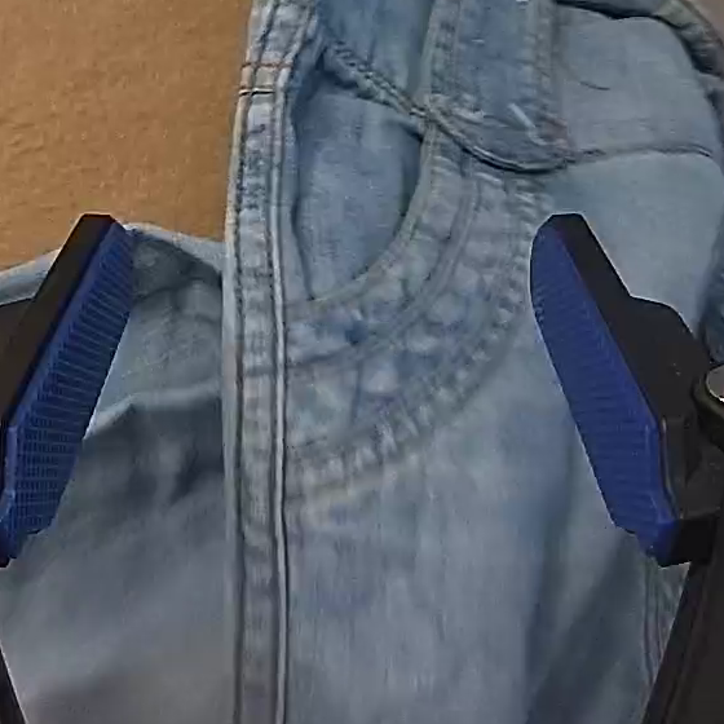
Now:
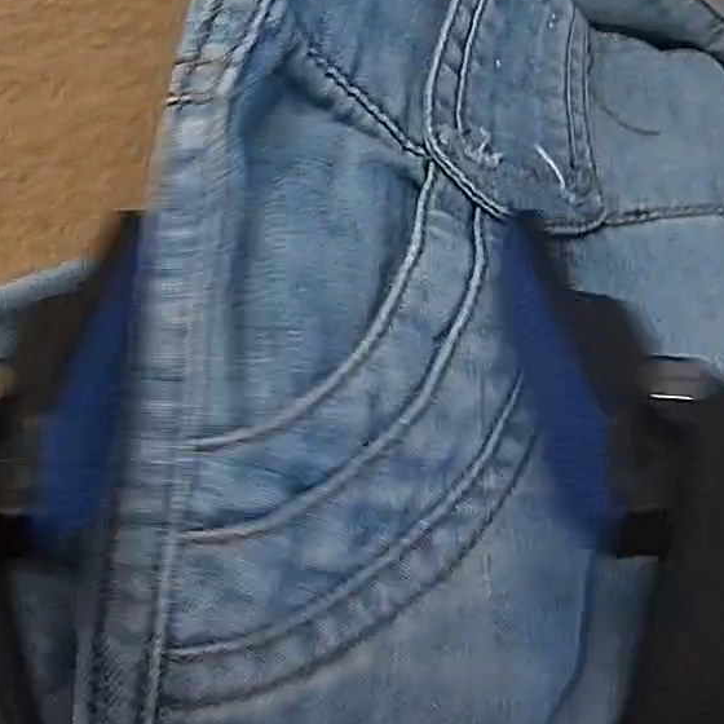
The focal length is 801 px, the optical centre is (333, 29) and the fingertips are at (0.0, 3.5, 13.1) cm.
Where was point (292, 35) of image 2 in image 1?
[324, 40]
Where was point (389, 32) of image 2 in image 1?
[394, 25]
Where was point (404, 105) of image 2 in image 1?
[408, 80]
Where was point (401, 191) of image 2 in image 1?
[411, 143]
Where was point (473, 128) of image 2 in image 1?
[462, 94]
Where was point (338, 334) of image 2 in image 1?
[375, 242]
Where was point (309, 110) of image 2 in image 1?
[340, 91]
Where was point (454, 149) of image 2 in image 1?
[448, 110]
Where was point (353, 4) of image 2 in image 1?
[366, 7]
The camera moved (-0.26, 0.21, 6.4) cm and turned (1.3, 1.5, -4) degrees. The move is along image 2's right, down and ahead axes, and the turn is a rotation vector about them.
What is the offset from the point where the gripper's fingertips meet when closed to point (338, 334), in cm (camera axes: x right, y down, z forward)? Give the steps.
In image 1: (375, 242)
Lens distortion: too large to triangulate
Estimated depth ≈ 12.4 cm
Right of the camera ≈ 0.1 cm
Down from the camera ≈ 5.0 cm
From the fingertips = (right, down, depth) − fingertips = (0.1, 5.0, 12.4) − (0.0, 3.5, 13.1) = (0.1, 1.5, -0.7) cm
If I closed now, would that point be between the fingertips? maybe
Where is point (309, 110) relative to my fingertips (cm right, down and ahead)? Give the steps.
In image 1: (340, 91)
Lens distortion: small
With the camera's turn undone = (340, 91) rotated by (-1.3, -1.5, 4) degrees = (314, 109)
Shift in x = 314 − 309 = 5 px, too small to triangulate
Estimated depth ≈ 14.6 cm
Right of the camera = (x − centre x) × depth ÷ focal length = (309 − 333) × 14.6 ÷ 801 = -0.4 cm
Down from the camera = (y − centre y) × depth ÷ focal length = (110 − 29) × 14.6 ÷ 801 = 1.5 cm
From the fingertips = (right, down, depth) − fingertips = (-0.4, 1.5, 14.6) − (0.0, 3.5, 13.1) = (-0.4, -2.0, 1.5) cm
If I closed now, would that point be between the fingertips? no
